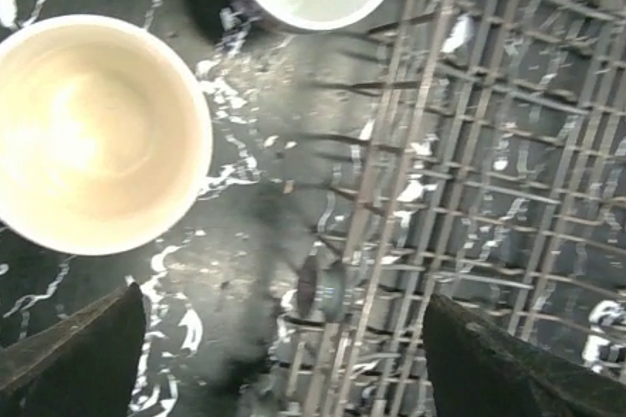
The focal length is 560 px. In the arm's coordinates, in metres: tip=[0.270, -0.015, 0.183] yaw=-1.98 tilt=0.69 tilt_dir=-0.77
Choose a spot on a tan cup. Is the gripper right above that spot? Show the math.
Tan cup: pixel (34, 136)
Where the gripper would land: (200, 199)
Offset right in the image ≈ -0.072 m
Offset up in the image ≈ 0.040 m
Image right, in the arm's axes = (cos(yaw), sin(yaw)) = (cos(-1.98), sin(-1.98)) = (-0.398, -0.917)
Image up, in the arm's axes = (-sin(yaw), cos(yaw)) = (0.917, -0.398)
Move = offset right × image right + offset up × image up = -0.072 × (-0.398, -0.917) + 0.040 × (0.917, -0.398) = (0.065, 0.050) m
Target = tip + move = (0.270, -0.015) + (0.065, 0.050) = (0.335, 0.035) m
Distance to move = √(0.065² + 0.050²) = 0.082 m
Lined up (within 0.02 m)? 0.082 ≥ 0.02, so no
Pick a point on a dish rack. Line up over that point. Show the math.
Dish rack: pixel (555, 175)
Where the gripper would land: (200, 199)
Offset right in the image ≈ 0.232 m
Offset up in the image ≈ 0.008 m
Image right, in the arm's axes = (cos(yaw), sin(yaw)) = (cos(-1.98), sin(-1.98)) = (-0.398, -0.917)
Image up, in the arm's axes = (-sin(yaw), cos(yaw)) = (0.917, -0.398)
Move = offset right × image right + offset up × image up = 0.232 × (-0.398, -0.917) + 0.008 × (0.917, -0.398) = (-0.085, -0.216) m
Target = tip + move = (0.270, -0.015) + (-0.085, -0.216) = (0.185, -0.231) m
Distance to move = √((-0.085)² + (-0.216)²) = 0.232 m
Lined up already (within 0.02 m)? 0.232 ≥ 0.02, so no
